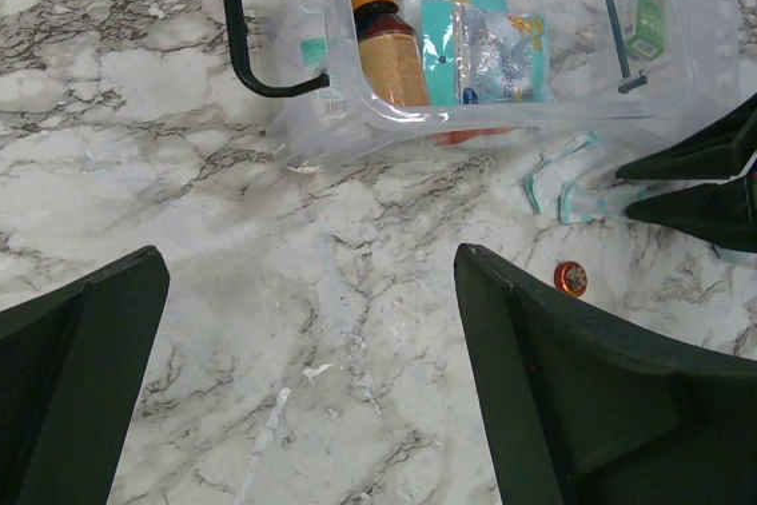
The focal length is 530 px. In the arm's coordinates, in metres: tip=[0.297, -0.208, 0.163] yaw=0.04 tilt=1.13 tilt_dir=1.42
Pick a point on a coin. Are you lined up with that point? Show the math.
Coin: pixel (570, 278)
Where the gripper would land if lowered straight down: (214, 281)
Offset right in the picture ≈ 0.251 m
Offset up in the picture ≈ 0.005 m
Picture right, in the arm's axes = (cos(yaw), sin(yaw)) = (cos(0.04), sin(0.04)) = (0.999, 0.040)
Picture up, in the arm's axes = (-sin(yaw), cos(yaw)) = (-0.040, 0.999)
Move = offset right · picture right + offset up · picture up = 0.251 · (0.999, 0.040) + 0.005 · (-0.040, 0.999) = (0.251, 0.015) m
Goal = tip + move = (0.297, -0.208) + (0.251, 0.015) = (0.548, -0.193) m
Length of the move = √(0.251² + 0.015²) = 0.251 m
Lined up (within 0.02 m)? 0.251 ≥ 0.02, so no
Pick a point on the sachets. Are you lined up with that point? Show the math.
Sachets: pixel (564, 185)
Where the gripper would land if lowered straight down: (214, 281)
Offset right in the picture ≈ 0.257 m
Offset up in the picture ≈ 0.075 m
Picture right, in the arm's axes = (cos(yaw), sin(yaw)) = (cos(0.04), sin(0.04)) = (0.999, 0.040)
Picture up, in the arm's axes = (-sin(yaw), cos(yaw)) = (-0.040, 0.999)
Move = offset right · picture right + offset up · picture up = 0.257 · (0.999, 0.040) + 0.075 · (-0.040, 0.999) = (0.254, 0.085) m
Goal = tip + move = (0.297, -0.208) + (0.254, 0.085) = (0.551, -0.123) m
Length of the move = √(0.254² + 0.085²) = 0.268 m
Lined up (within 0.02 m)? 0.268 ≥ 0.02, so no
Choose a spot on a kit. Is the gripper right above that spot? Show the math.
Kit: pixel (302, 90)
Where the gripper would land if lowered straight down: (214, 281)
Offset right in the picture ≈ 0.019 m
Offset up in the picture ≈ 0.078 m
Picture right, in the arm's axes = (cos(yaw), sin(yaw)) = (cos(0.04), sin(0.04)) = (0.999, 0.040)
Picture up, in the arm's axes = (-sin(yaw), cos(yaw)) = (-0.040, 0.999)
Move = offset right · picture right + offset up · picture up = 0.019 · (0.999, 0.040) + 0.078 · (-0.040, 0.999) = (0.016, 0.079) m
Goal = tip + move = (0.297, -0.208) + (0.016, 0.079) = (0.313, -0.129) m
Length of the move = √(0.016² + 0.079²) = 0.081 m
Lined up (within 0.02 m)? 0.081 ≥ 0.02, so no
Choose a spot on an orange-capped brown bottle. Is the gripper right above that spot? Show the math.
Orange-capped brown bottle: pixel (385, 59)
Where the gripper would land if lowered straight down: (214, 281)
Offset right in the picture ≈ 0.083 m
Offset up in the picture ≈ 0.124 m
Picture right, in the arm's axes = (cos(yaw), sin(yaw)) = (cos(0.04), sin(0.04)) = (0.999, 0.040)
Picture up, in the arm's axes = (-sin(yaw), cos(yaw)) = (-0.040, 0.999)
Move = offset right · picture right + offset up · picture up = 0.083 · (0.999, 0.040) + 0.124 · (-0.040, 0.999) = (0.078, 0.127) m
Goal = tip + move = (0.297, -0.208) + (0.078, 0.127) = (0.375, -0.081) m
Length of the move = √(0.078² + 0.127²) = 0.149 m
Lined up (within 0.02 m)? 0.149 ≥ 0.02, so no
